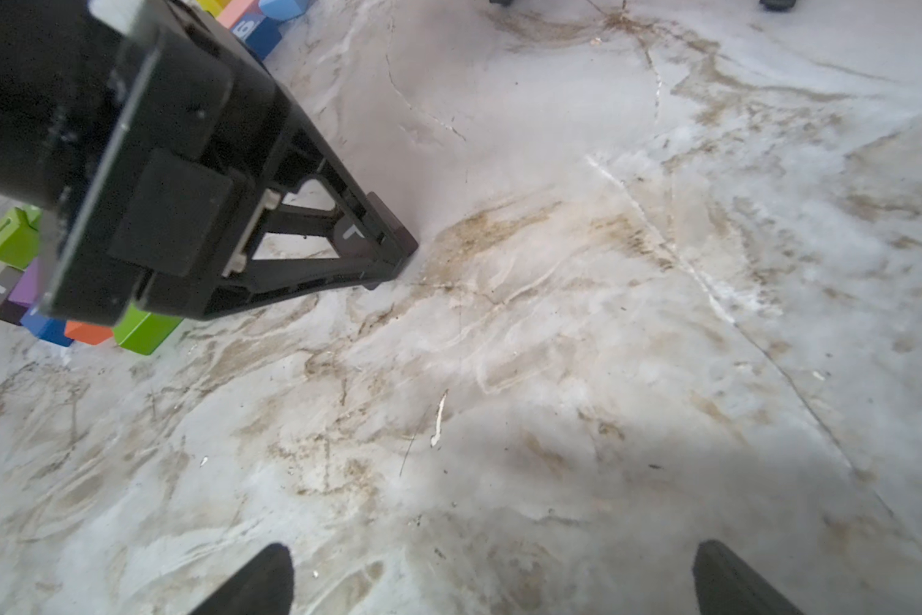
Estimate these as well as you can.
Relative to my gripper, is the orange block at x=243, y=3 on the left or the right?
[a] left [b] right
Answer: a
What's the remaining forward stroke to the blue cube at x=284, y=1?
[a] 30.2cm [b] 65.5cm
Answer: a
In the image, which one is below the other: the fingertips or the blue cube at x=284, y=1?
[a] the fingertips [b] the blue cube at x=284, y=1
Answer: a
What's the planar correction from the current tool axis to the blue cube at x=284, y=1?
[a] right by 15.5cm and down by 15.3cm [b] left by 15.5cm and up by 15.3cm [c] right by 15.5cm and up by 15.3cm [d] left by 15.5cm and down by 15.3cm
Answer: b
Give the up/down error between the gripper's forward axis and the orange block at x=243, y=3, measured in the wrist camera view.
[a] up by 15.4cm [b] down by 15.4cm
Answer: a
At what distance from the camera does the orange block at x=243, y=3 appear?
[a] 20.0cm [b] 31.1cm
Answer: b
